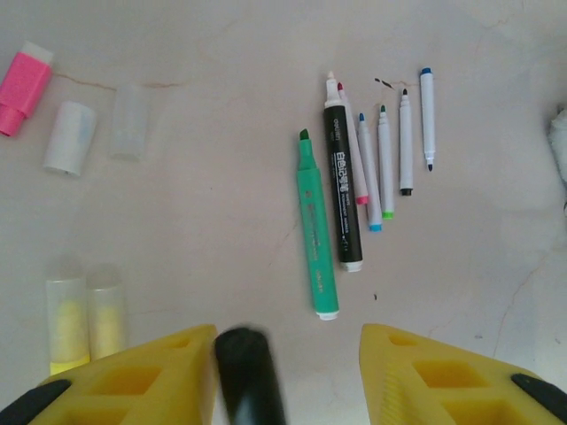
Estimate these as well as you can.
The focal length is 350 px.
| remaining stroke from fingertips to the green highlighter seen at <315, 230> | 13 centimeters |
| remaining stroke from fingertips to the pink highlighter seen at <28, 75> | 9 centimeters |
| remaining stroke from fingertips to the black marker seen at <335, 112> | 17 centimeters |
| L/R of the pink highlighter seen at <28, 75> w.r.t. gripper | Left |
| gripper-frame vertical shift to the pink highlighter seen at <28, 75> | Up 6 centimeters |
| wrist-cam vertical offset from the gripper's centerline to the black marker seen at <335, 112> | Up 3 centimeters |
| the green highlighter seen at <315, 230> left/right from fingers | Right 2 centimeters |
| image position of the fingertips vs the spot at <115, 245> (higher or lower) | Lower |
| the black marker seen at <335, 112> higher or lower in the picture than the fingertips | Higher |
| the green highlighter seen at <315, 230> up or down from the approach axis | Down |
